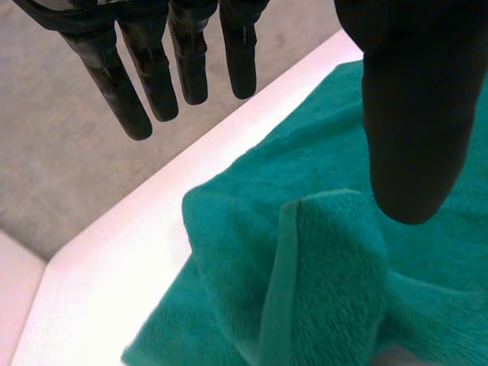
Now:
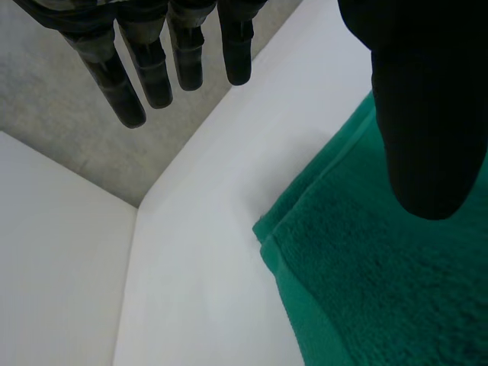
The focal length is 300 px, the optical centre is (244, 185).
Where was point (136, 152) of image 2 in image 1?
[58, 211]
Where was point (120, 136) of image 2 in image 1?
[46, 194]
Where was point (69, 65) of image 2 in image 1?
[13, 129]
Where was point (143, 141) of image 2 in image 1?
[68, 202]
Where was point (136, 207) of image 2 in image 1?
[46, 261]
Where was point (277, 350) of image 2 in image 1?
out of view
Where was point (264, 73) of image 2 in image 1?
[185, 172]
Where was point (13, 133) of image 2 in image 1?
out of view
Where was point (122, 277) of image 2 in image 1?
[16, 335]
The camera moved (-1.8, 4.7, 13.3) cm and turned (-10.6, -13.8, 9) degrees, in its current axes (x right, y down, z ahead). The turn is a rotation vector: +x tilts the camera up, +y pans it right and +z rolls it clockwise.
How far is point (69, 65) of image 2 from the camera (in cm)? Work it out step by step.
Same point in image 1: (13, 129)
Lens distortion: small
Corrected for the turn = (13, 129) rotated by (10.6, 13.8, -9) degrees = (96, 110)
Disparity in y = 110 - 65 = 45 px
Pixels from centre = 110 - 185 = -75 px
Depth = (focal length × move down - pixels from centre × move ahead) / disparity = (300 × 4.7 - (-75) × 13.3) / 45 = (1410 - (-997.5)) / 45 = 2407.5 / 45 = 53.5 cm
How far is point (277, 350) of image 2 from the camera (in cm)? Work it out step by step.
Same point in image 1: out of view, so can't triangulate
Depth by eye ≈ 16.3 cm
